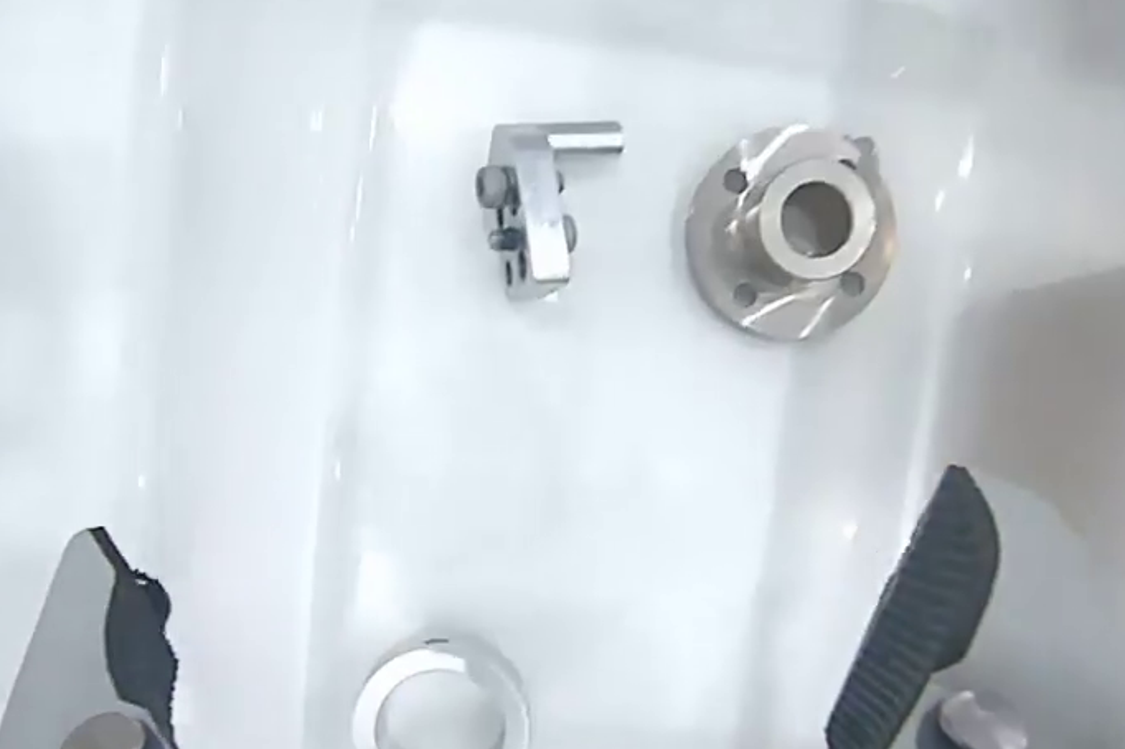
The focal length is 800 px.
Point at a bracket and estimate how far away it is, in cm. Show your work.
Position in the image: (533, 207)
Opposite edges: (504, 272), (564, 123)
Size in pixels = sqrt((564 - 504)**2 + (272 - 123)**2) = 161 px
Physical size ~ 4.3 cm
Distance = focal length * physical size / size in pixels = 800 * 4.3 / 161 = 21.4 cm
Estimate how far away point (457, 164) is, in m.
0.21
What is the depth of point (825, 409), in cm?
22.4
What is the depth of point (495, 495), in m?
0.22
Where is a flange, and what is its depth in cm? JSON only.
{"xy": [787, 230], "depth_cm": 20.4}
